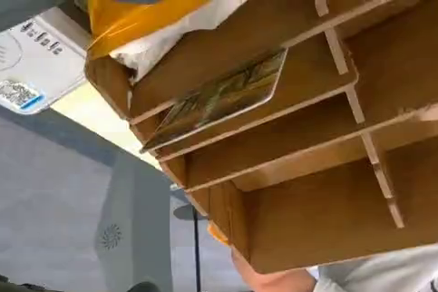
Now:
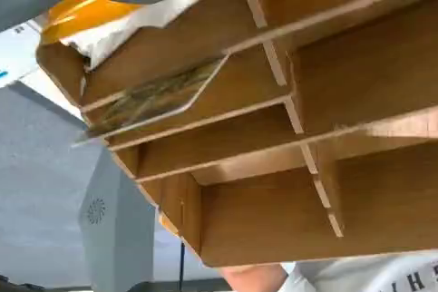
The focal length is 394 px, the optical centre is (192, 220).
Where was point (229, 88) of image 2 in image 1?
[284, 84]
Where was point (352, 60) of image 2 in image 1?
[406, 43]
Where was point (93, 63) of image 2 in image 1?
[140, 75]
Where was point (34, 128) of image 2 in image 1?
[43, 161]
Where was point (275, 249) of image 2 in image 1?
[327, 248]
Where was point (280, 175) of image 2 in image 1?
[326, 173]
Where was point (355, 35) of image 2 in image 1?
[405, 19]
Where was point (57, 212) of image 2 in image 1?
[70, 242]
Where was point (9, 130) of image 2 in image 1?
[19, 165]
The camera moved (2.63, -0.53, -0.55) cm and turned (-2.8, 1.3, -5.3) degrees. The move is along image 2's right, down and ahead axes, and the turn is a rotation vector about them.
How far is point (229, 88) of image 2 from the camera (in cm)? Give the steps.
Match in image 1: (284, 84)
Lens distortion: small
Without the rotation = (284, 84) rotated by (2.8, -1.3, 5.3) degrees = (289, 72)
Disparity in x = 289 - 229 = 60 px
Pixels from centre = 289 - 192 = 97 px
Depth = (focal length × move right - pixels from centre × move ahead) / disparity = (394 × 2.63 - 97 × (-0.55)) / 60 = (1036.22 - (-53.35)) / 60 = 1089.57 / 60 = 18.2 cm
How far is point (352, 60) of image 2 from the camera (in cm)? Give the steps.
Match in image 1: (406, 43)
Lens distortion: small
Without the rotation = (406, 43) rotated by (2.8, -1.3, 5.3) degrees = (416, 42)
Disparity in x = 416 - 352 = 64 px
Pixels from centre = 416 - 192 = 224 px
Depth = (focal length × move right - pixels from centre × move ahead) / disparity = (394 × 2.63 - 224 × (-0.55)) / 64 = (1036.22 - (-123.2)) / 64 = 1159.42 / 64 = 18.1 cm
